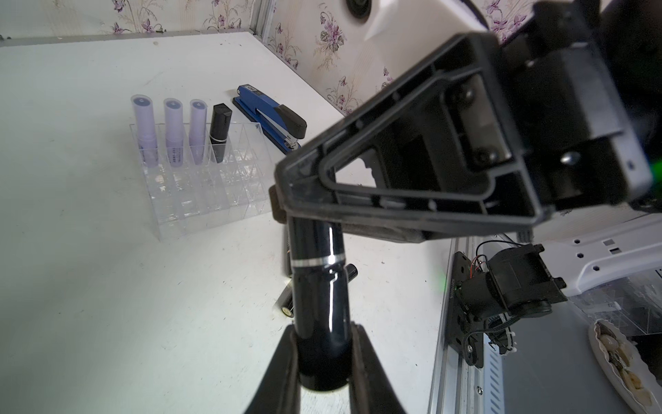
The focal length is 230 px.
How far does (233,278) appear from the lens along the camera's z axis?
0.28 meters

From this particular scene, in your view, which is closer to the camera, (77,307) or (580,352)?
(77,307)

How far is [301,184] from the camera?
0.236 ft

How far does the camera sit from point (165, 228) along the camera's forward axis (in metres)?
0.27

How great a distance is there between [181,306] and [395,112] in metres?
0.27

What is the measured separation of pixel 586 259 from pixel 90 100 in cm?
67.8

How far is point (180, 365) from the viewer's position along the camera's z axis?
0.22 m

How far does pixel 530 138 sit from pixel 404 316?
34.2 cm

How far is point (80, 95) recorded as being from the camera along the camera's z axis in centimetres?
31.1

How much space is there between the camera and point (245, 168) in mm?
368

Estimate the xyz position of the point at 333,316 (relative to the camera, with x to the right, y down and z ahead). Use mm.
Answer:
(2, 35, 78)

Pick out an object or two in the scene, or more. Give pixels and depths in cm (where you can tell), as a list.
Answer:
- black lipstick [317,286]
- blue stapler [268,118]: 42.5 cm
- organizer [201,215]: 29.6 cm

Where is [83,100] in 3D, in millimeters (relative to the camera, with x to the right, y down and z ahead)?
(-325, -129, 309)

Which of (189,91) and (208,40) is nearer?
(189,91)

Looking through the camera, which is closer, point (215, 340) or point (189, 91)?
point (215, 340)

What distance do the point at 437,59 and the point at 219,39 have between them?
61.7 cm

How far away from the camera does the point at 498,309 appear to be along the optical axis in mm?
367

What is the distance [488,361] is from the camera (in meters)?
0.38
